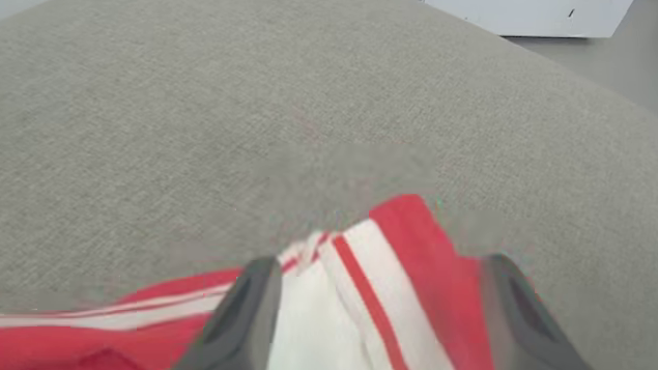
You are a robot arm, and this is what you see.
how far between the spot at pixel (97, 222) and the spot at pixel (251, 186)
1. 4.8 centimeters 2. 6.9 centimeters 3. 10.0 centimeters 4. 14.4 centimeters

2. 6.9 centimeters

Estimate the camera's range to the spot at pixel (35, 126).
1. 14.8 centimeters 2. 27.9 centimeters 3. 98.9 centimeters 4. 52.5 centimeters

2. 27.9 centimeters

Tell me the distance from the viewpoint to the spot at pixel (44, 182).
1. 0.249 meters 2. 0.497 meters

1. 0.249 meters

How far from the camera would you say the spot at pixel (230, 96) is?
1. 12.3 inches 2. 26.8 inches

1. 12.3 inches

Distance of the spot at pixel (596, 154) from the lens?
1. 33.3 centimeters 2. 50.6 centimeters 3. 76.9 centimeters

1. 33.3 centimeters

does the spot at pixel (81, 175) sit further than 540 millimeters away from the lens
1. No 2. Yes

1. No

